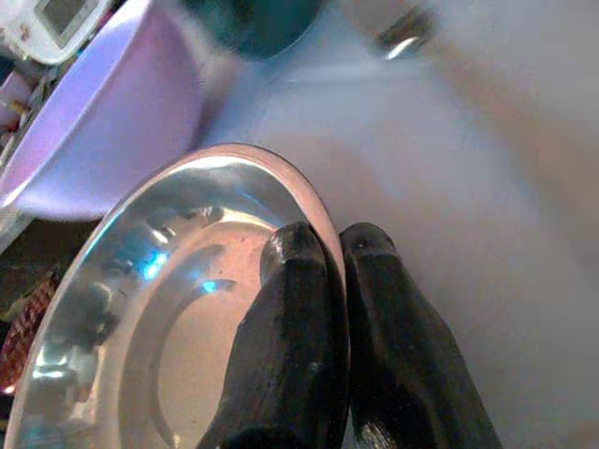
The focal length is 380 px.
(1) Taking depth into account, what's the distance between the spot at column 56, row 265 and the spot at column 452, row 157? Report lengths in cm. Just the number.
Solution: 63.1
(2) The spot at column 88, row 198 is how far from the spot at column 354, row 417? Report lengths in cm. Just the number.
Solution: 15.3
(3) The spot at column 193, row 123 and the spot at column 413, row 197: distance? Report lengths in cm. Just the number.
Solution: 13.5
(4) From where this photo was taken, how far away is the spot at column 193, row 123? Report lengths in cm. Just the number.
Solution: 19.8
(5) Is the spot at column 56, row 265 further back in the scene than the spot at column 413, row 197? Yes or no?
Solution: Yes.
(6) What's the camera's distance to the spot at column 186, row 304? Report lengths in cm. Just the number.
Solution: 16.1
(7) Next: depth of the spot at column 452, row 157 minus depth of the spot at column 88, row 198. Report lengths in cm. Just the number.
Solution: -6.5
